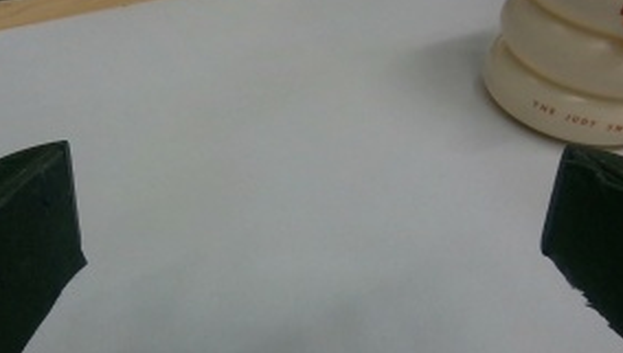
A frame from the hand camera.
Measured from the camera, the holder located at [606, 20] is 22.4cm away.
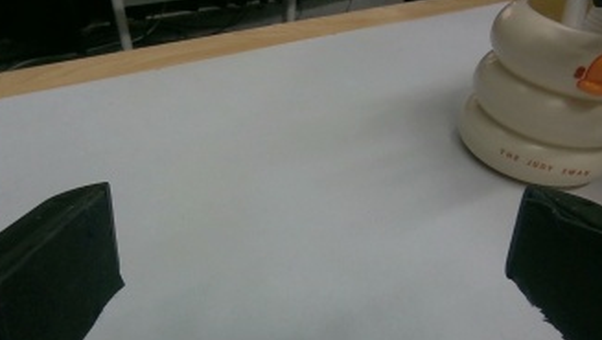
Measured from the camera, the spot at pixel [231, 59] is 39.3cm away.
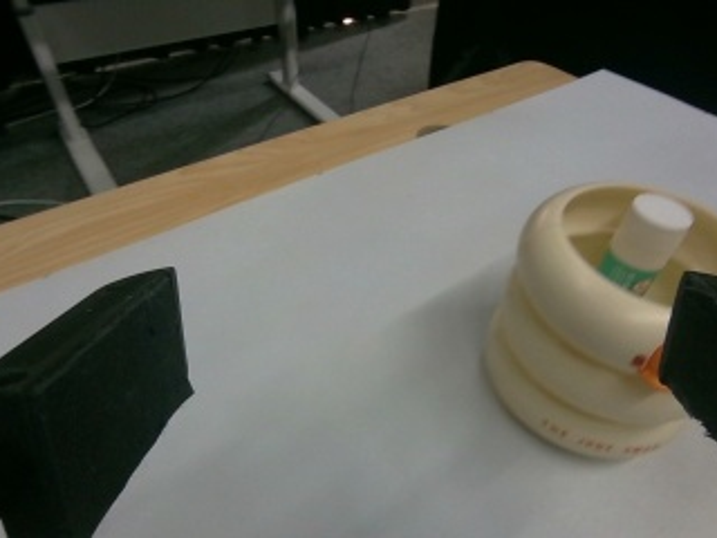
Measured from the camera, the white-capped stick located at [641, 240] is 20.4cm away.
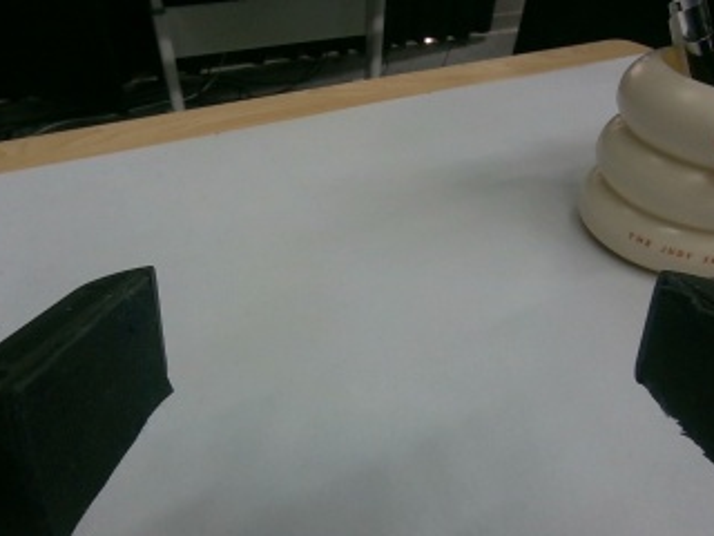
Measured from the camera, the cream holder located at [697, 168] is 22.7cm away.
